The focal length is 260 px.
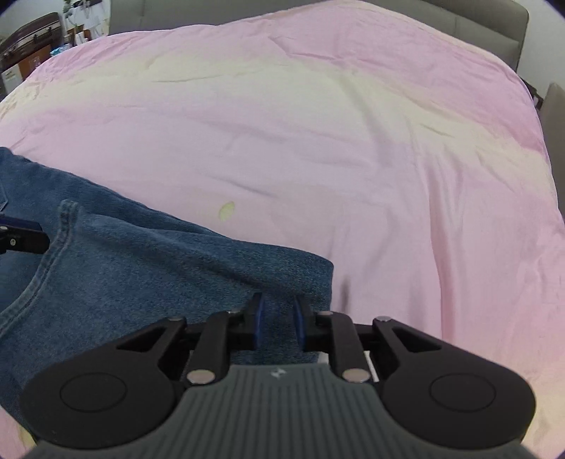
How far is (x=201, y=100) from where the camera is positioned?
342mm

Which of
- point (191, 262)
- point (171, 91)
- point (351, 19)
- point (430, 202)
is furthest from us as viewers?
point (351, 19)

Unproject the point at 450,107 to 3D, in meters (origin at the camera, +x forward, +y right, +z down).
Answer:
(0.373, 0.300, -0.236)

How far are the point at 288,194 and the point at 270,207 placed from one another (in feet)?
0.075

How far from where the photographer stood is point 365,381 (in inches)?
2.19

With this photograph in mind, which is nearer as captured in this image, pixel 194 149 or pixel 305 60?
pixel 194 149

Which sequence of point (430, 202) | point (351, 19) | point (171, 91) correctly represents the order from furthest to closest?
point (351, 19), point (171, 91), point (430, 202)

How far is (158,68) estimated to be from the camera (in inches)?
16.34

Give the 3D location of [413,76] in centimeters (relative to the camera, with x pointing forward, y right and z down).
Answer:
(41.7, 25.9, -32.4)

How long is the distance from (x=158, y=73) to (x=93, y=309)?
45.4 cm

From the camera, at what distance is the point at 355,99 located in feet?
1.176

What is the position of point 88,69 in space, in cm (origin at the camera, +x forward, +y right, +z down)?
(44.8, -50.4, -43.9)

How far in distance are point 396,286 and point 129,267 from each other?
0.200m

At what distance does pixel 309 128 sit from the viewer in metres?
0.309

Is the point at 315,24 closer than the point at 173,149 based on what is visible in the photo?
No

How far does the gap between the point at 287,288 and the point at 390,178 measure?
18.3 cm

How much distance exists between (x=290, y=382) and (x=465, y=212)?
28.0 cm

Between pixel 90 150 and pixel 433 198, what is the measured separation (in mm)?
433

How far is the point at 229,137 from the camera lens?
0.295 metres

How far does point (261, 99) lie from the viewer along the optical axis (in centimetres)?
34.5

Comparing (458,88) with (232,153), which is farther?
(458,88)

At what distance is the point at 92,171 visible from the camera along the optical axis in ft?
0.867

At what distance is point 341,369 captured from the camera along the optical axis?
0.200 feet
